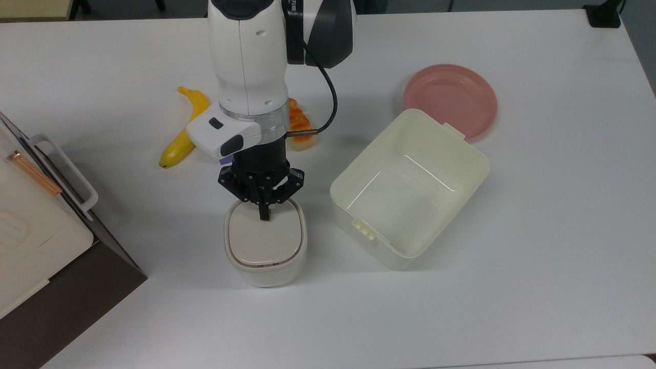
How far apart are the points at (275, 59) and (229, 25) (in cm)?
6.2
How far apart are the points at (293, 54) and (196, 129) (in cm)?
15.5
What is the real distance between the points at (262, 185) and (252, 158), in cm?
8.1
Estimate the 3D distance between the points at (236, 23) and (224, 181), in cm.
26.2
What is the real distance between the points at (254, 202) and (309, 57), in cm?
23.8
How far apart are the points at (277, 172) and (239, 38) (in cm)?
22.3
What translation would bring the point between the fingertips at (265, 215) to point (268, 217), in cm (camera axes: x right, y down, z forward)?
0.6, 0.2, -1.4
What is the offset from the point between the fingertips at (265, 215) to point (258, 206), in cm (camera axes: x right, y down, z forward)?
-0.9, -1.6, -2.5
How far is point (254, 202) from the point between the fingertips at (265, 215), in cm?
4.7
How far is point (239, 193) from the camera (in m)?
0.69
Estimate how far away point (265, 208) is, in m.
0.71
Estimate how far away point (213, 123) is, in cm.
55.9
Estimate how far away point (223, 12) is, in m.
0.47
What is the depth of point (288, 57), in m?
0.59
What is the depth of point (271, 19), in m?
0.48
